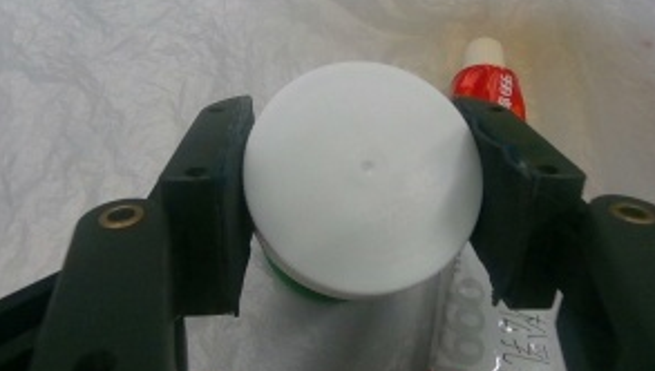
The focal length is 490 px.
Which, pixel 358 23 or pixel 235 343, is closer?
pixel 235 343

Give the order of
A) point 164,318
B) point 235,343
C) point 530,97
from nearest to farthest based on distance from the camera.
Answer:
point 164,318
point 235,343
point 530,97

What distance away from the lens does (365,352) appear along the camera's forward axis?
0.117 m

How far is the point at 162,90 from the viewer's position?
15.4 cm

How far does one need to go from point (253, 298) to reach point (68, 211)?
2.18 inches

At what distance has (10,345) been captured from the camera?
0.063 meters

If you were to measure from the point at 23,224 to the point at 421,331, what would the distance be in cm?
10.6

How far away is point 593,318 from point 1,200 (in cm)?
14.0

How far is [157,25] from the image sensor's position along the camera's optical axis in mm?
170

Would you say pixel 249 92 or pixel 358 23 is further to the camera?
pixel 358 23

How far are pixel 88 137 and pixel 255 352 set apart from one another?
0.080m

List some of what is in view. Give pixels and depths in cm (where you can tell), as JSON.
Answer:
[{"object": "crumpled clear plastic bag", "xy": [77, 34]}, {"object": "round white cap", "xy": [361, 202], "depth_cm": 7.5}]

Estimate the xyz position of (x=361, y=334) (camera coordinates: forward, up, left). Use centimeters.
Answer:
(12.0, -3.6, -0.8)

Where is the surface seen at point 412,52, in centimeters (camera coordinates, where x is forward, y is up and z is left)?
(17.9, 5.0, -3.2)

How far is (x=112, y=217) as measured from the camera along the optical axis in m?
0.072

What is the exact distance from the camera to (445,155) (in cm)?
7.9

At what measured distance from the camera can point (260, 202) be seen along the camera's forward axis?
0.077 metres

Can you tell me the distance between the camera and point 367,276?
0.242 ft
